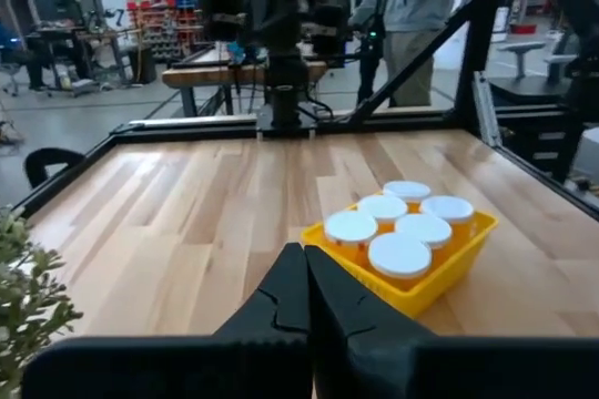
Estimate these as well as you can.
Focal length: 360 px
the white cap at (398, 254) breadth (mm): 46
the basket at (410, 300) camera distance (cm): 26.7
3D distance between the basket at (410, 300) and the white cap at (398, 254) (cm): 3.5
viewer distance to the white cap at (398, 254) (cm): 27.2
